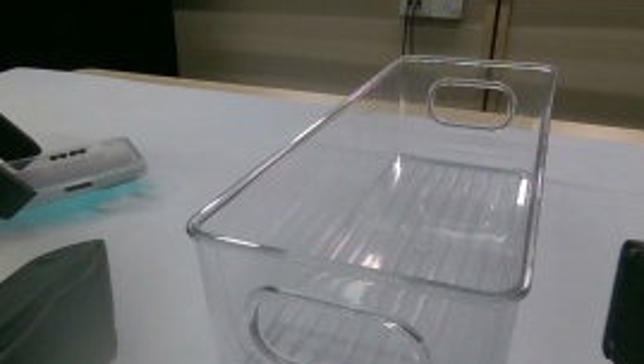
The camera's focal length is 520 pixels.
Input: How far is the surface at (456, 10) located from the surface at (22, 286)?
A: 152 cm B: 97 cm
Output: A
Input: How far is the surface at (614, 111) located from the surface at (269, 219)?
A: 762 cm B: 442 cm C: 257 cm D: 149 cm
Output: D
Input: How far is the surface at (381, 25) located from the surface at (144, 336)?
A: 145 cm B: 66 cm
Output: A
